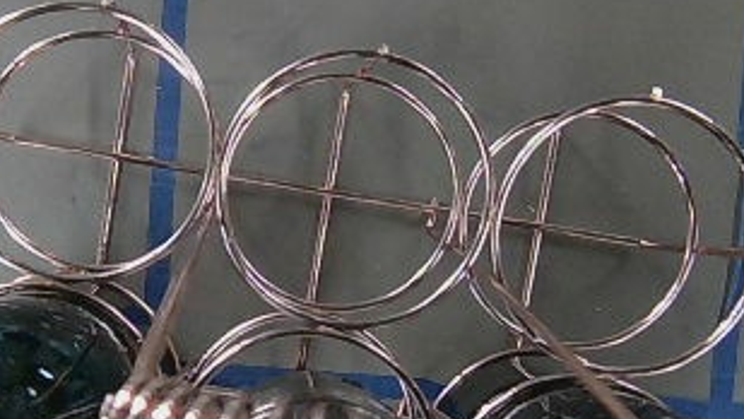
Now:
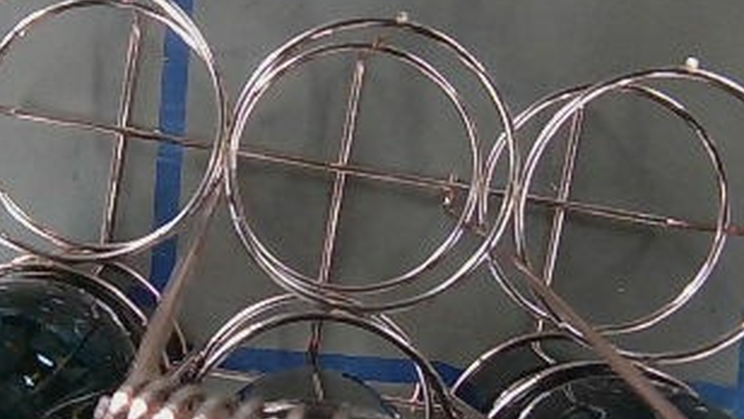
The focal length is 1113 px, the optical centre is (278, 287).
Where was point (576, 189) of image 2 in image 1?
[553, 211]
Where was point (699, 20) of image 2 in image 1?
[668, 51]
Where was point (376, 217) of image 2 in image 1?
[361, 239]
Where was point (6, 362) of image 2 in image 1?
[9, 375]
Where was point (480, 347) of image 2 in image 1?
[461, 363]
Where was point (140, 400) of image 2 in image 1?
[141, 398]
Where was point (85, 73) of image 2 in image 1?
[82, 101]
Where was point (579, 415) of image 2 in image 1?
out of view
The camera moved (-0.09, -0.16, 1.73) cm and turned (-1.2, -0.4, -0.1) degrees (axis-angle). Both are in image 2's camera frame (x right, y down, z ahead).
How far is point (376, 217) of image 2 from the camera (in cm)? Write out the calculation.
In image 1: (361, 239)
Lens distortion: small
Without the rotation = (361, 239) rotated by (1.2, 0.4, 0.1) degrees = (369, 216)
Disparity in x = 369 - 376 = -7 px, too small to triangulate
Depth ~ 43.8 cm
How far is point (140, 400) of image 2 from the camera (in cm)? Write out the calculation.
In image 1: (141, 398)
Lens distortion: small
Without the rotation = (141, 398) rotated by (1.2, 0.4, 0.1) degrees = (149, 374)
Disparity in y = 374 - 400 = -26 px
Pixels from centre = 374 - 287 = 87 px
Depth = (focal length * move down - pixels from centre * move ahead) / disparity = (1113 * (-0.16) - 87 * 1.73) / (-26) = (-178.08 - 150.51) / (-26) = -328.59 / (-26) = 12.6 cm
